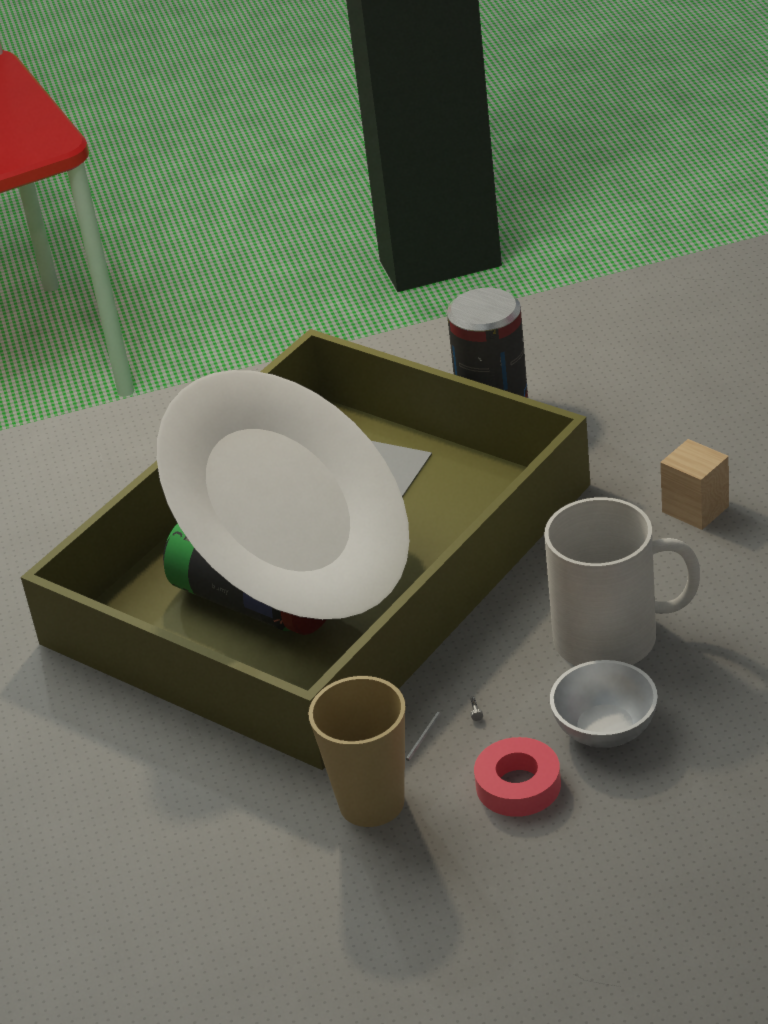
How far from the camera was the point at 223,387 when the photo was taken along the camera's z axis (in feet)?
5.951

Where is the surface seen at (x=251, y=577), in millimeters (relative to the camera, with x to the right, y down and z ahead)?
(-104, 51, 1722)

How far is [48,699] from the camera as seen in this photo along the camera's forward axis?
1794mm

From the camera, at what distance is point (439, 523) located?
191.1 cm

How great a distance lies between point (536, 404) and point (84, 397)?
1820 millimetres

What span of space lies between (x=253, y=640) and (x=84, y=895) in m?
0.287

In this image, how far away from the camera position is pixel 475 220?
371.3 centimetres

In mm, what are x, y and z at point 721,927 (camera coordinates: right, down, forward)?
(236, 291, 1535)

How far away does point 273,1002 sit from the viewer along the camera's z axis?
1.527 m

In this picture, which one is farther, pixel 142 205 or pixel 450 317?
pixel 142 205

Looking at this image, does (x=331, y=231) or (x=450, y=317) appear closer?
(x=450, y=317)

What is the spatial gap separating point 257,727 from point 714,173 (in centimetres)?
246.5

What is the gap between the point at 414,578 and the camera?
6.095ft

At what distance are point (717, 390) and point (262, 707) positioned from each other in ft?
1.907

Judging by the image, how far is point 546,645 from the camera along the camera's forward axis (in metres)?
1.780

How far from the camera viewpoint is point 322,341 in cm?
202.8

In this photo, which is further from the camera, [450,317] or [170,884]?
[450,317]
